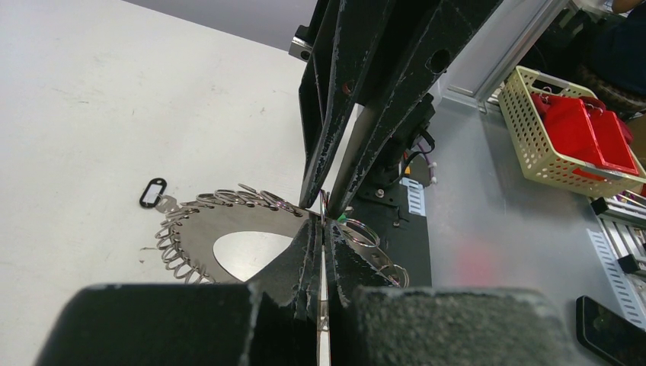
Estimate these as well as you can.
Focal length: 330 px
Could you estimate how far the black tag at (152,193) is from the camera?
41.3 cm
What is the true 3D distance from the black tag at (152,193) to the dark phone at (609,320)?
66.1 cm
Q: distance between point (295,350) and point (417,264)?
43.6 cm
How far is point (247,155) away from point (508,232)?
44.6 cm
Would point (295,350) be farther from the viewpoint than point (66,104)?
nope
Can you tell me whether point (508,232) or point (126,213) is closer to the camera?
point (126,213)
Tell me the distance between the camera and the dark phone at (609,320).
47.6 cm
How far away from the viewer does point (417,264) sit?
46.4 cm
